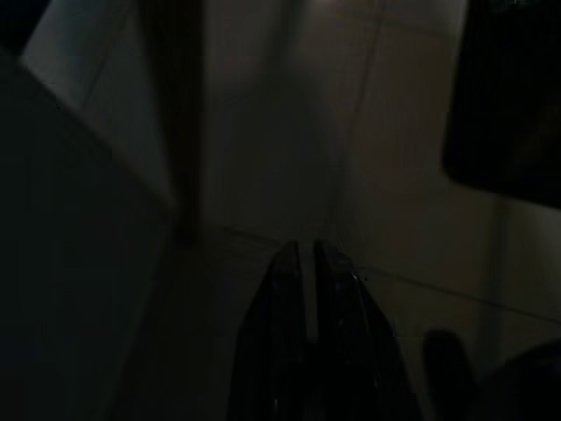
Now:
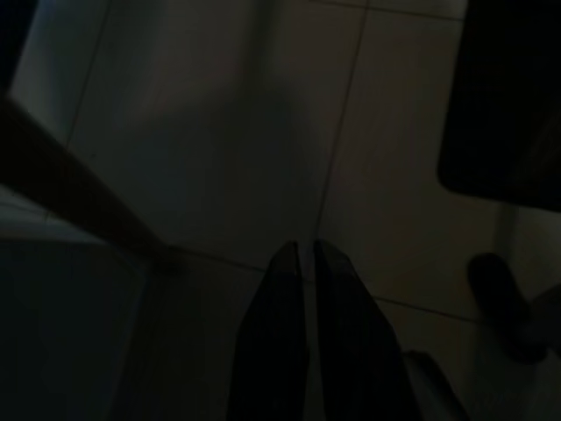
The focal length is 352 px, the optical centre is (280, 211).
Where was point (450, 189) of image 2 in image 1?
[455, 178]
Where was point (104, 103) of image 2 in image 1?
[121, 71]
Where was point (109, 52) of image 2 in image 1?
[131, 24]
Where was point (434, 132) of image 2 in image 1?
[440, 128]
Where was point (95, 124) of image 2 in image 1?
[109, 89]
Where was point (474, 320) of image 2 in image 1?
[479, 297]
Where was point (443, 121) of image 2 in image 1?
[448, 119]
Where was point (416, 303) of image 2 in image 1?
[427, 279]
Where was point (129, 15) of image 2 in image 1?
out of view
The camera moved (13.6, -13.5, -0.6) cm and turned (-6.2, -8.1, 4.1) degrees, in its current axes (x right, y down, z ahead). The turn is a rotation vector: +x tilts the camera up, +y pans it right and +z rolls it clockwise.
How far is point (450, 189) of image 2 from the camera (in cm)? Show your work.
Same point in image 1: (455, 178)
Lens distortion: small
Corrected for the turn = (455, 178) rotated by (6.2, 8.1, -4.1) degrees = (522, 119)
Parallax in x = 522 - 450 = 72 px
Pixels from centre = 522 - 280 = 242 px
Depth = (focal length * move right - pixels from centre * move ahead) / parallax = (352 * 13.6 - 242 * (-0.6)) / 72 = (4787.2 - (-145.2)) / 72 = 4932.4 / 72 = 68.5 cm
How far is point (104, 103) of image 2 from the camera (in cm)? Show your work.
Same point in image 1: (121, 71)
Lens distortion: small
Corrected for the turn = (121, 71) rotated by (6.2, 8.1, -4.1) degrees = (161, 44)
Parallax in y = 44 - 103 = -59 px
Pixels from centre = 44 - 211 = -167 px
Depth = (focal length * move down - pixels from centre * move ahead) / parallax = (352 * (-13.5) - (-167) * (-0.6)) / (-59) = (-4752 - 100.2) / (-59) = -4852.2 / (-59) = 82.2 cm
